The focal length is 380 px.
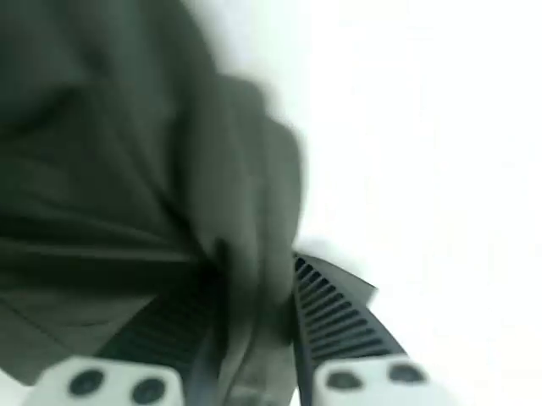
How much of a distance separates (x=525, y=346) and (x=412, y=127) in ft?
0.335

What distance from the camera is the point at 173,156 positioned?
116 mm

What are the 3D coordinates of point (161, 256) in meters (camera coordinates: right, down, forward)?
(-0.040, 0.018, 0.129)

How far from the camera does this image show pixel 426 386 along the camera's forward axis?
7.2 cm

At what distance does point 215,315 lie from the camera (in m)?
0.099

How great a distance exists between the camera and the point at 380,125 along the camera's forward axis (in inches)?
4.64

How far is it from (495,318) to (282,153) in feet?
0.339

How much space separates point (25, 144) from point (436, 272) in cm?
14.1

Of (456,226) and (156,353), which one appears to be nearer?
(156,353)

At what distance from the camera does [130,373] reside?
72 mm

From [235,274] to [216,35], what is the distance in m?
0.071

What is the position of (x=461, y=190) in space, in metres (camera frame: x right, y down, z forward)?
(0.060, -0.004, 0.126)

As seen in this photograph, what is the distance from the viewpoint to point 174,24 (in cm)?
10.5

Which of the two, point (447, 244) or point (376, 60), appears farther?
point (447, 244)

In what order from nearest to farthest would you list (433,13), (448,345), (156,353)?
(156,353) → (433,13) → (448,345)

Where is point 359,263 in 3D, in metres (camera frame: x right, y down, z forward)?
(0.029, 0.021, 0.136)

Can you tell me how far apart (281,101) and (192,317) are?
2.61 inches

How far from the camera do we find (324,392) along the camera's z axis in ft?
0.232

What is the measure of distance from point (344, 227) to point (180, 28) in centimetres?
7.9

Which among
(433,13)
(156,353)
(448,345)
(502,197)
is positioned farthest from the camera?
(448,345)

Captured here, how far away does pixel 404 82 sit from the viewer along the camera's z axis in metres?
0.113

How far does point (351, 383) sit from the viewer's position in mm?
74
